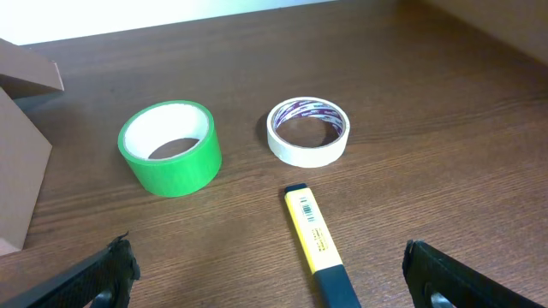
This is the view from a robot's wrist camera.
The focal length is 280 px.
**Question:** Suppose the white tape roll at column 300, row 107 is dragged straight away from the green tape roll at column 174, row 120. Which way does it move in the camera's view, left or right?
**Answer:** Right

**Question:** Suppose the white tape roll at column 300, row 107 stays put and the green tape roll at column 174, row 120 is blown toward it. Would the green tape roll at column 174, row 120 drift to the right in the photo?
**Answer:** Yes

